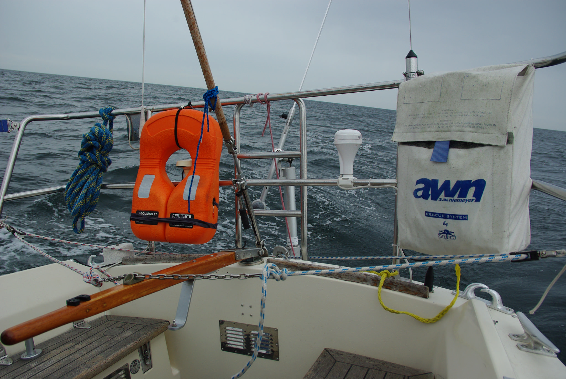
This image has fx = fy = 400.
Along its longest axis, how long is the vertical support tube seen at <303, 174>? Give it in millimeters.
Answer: about 639 millimeters
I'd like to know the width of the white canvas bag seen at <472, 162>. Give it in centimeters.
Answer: about 36.6 centimeters
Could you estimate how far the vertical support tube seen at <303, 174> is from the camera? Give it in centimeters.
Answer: about 157.9 centimeters
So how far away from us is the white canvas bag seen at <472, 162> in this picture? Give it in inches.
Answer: about 43.2 inches
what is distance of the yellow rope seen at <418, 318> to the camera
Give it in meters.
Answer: about 1.242 meters
